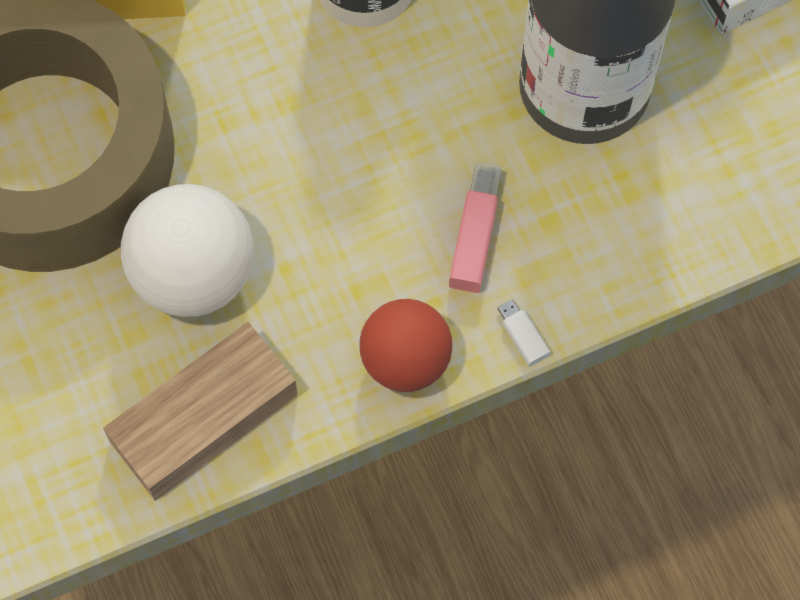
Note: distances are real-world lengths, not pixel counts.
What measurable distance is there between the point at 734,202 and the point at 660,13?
0.123 metres

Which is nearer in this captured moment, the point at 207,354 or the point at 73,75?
the point at 207,354

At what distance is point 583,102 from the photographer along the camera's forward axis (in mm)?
938

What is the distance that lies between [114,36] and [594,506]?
2.374ft

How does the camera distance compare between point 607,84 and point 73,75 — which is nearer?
point 607,84

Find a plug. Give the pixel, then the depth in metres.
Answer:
(475,229), 0.952 metres

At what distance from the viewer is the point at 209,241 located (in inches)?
35.75

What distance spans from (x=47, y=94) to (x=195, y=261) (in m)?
0.135

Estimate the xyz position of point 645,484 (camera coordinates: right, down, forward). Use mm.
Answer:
(177, 133, 1571)

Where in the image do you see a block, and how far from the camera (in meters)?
(201, 411), 0.917 meters

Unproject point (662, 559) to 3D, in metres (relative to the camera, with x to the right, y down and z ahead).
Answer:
(0.187, 0.185, 1.553)

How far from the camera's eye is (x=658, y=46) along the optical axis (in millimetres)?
913

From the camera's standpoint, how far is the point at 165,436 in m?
0.914

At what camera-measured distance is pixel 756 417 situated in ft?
5.207

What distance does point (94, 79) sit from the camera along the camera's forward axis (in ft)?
3.219

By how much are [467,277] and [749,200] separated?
0.134 m

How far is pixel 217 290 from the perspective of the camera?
0.916 m

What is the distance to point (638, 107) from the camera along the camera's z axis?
3.162ft
